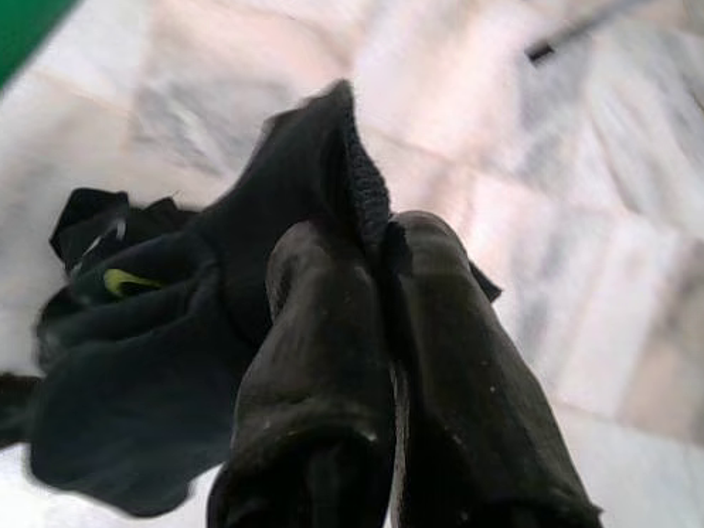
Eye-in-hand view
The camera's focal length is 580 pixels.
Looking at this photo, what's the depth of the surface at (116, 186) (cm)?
63.2
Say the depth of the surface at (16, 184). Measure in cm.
59.3
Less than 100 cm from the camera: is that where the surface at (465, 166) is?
Yes.
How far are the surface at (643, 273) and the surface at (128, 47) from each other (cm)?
77.7
